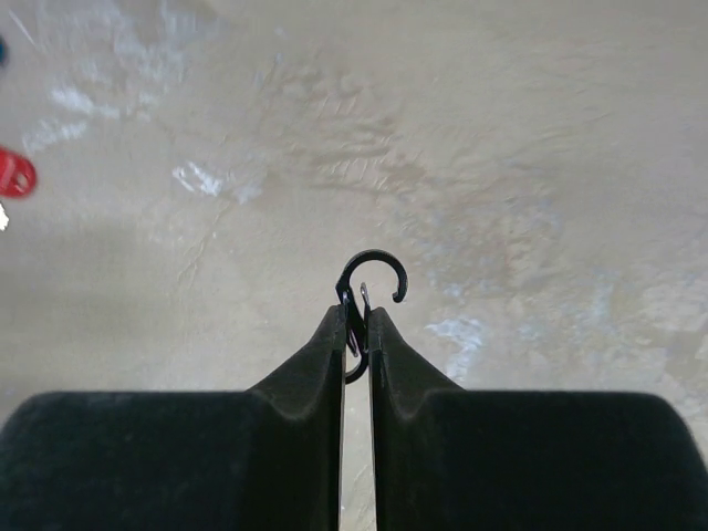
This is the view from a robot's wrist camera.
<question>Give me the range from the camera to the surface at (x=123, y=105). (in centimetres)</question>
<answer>About 21.4 centimetres from the camera.</answer>
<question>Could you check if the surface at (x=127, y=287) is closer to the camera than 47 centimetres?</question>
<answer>Yes.</answer>
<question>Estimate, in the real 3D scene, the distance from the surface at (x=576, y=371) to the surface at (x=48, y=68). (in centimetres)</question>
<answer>It's about 32.0 centimetres.</answer>
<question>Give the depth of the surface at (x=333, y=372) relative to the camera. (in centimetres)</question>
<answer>It's roughly 9.0 centimetres from the lens.</answer>
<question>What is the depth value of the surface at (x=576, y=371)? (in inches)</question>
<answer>Depth: 9.7 inches.</answer>
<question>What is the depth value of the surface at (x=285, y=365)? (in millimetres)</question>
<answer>Maybe 94 millimetres.</answer>
